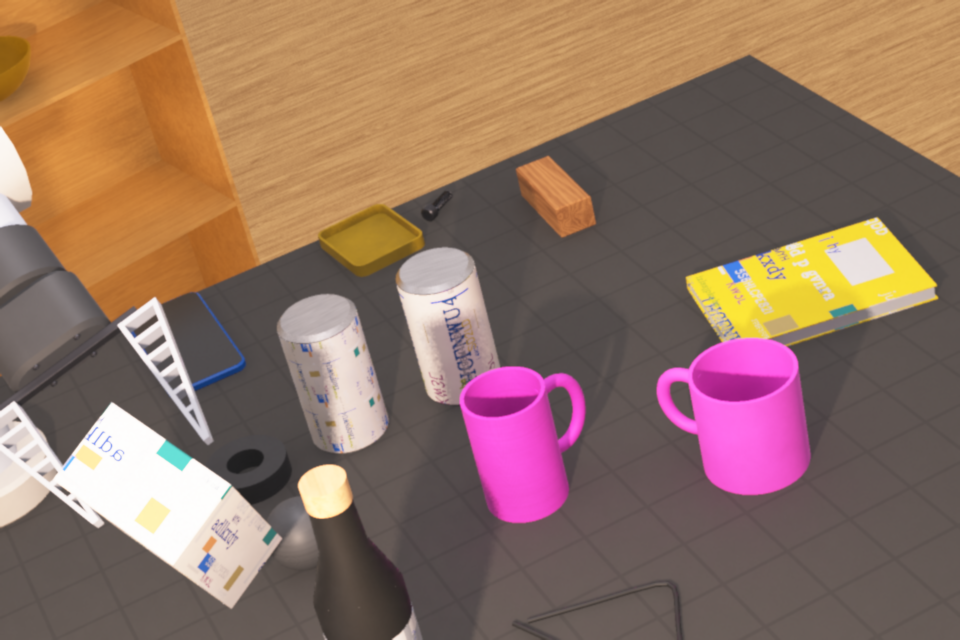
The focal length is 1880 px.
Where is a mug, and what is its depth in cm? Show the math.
Position in the image: (745, 430)
Endpoints: (722, 343), (743, 493)
Size in the image = sqrt((743 - 722)**2 + (493 - 343)**2) = 151 px
Actual size ~ 11.5 cm
Distance = focal length * actual size / size in the image = 1880 * 11.5 / 151 = 143.2 cm
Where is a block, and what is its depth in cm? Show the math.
Position in the image: (556, 196)
Endpoints: (539, 213), (572, 179)
Size in the image = sqrt((572 - 539)**2 + (213 - 179)**2) = 47 px
Actual size ~ 4.5 cm
Distance = focal length * actual size / size in the image = 1880 * 4.5 / 47 = 180.0 cm
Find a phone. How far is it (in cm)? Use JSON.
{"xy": [195, 342], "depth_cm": 173.6}
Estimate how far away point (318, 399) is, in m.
1.526
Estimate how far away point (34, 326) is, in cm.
127.5
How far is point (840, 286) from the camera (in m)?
1.587
